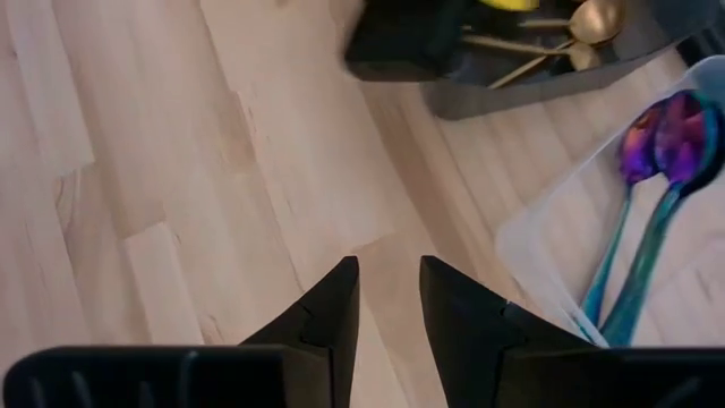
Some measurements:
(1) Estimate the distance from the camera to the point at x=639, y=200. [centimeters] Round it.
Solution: 31 cm.
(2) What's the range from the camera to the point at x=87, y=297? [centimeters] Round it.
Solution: 31 cm.
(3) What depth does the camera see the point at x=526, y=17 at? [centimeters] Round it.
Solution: 34 cm.
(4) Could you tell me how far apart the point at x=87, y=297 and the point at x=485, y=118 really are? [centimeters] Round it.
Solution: 38 cm.
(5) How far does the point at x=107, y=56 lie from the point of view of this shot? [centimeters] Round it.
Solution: 35 cm.
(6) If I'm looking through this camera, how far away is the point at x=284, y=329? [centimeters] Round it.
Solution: 6 cm.
